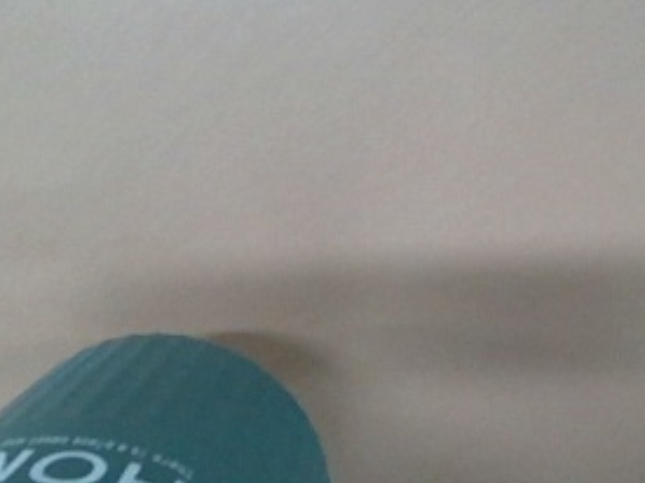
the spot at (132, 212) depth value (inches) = 10
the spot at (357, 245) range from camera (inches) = 9
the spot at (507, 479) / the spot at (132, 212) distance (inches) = 5
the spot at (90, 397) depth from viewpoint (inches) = 6
